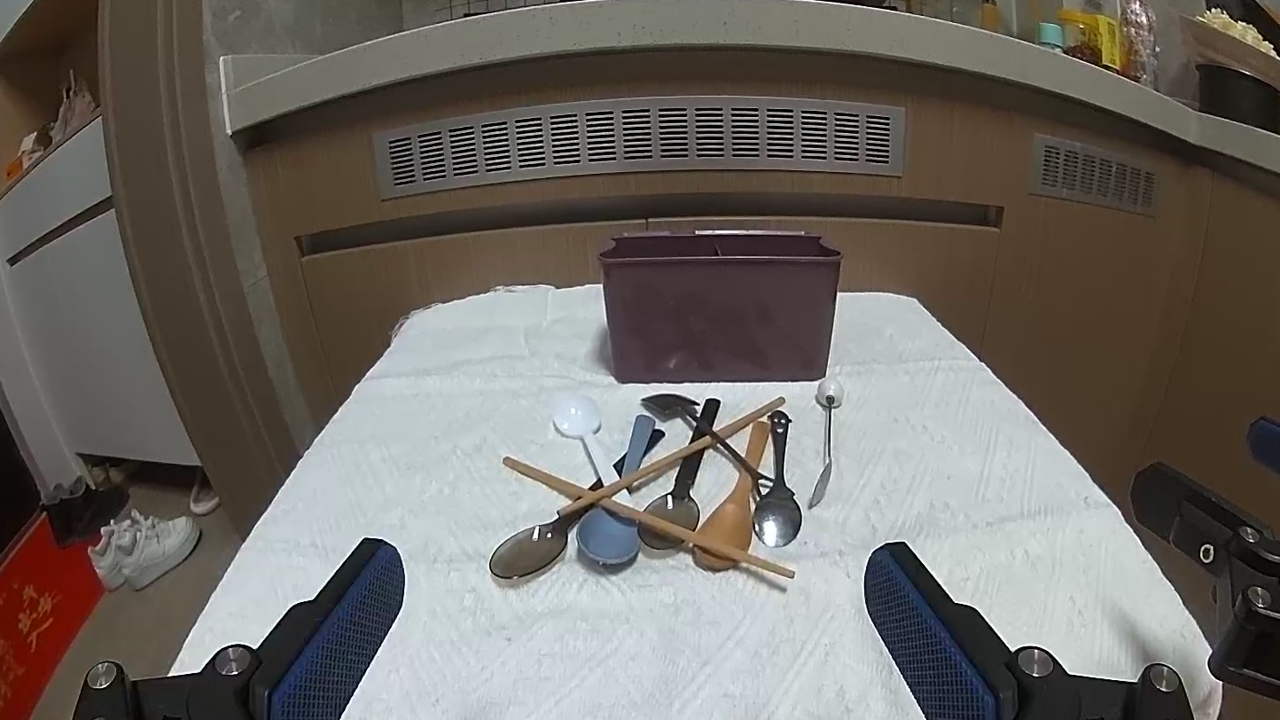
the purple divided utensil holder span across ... 17.6 cm
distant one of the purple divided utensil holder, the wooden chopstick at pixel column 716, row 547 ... The purple divided utensil holder
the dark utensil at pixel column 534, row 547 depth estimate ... 27.9 cm
